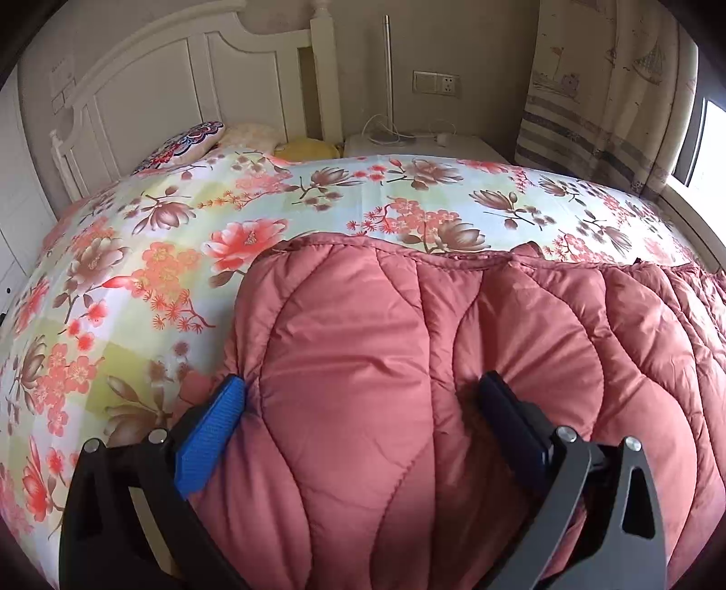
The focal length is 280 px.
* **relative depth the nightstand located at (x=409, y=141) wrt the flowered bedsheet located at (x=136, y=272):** 62.2 cm
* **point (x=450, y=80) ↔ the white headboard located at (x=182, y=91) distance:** 98.8 cm
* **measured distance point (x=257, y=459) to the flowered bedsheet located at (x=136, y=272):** 21.4 cm
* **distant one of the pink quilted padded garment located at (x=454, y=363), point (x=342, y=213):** point (x=342, y=213)
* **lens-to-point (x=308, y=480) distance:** 7.9 cm
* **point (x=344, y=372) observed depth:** 10.1 cm
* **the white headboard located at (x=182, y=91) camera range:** 66.0 cm
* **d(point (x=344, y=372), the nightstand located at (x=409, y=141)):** 91.2 cm
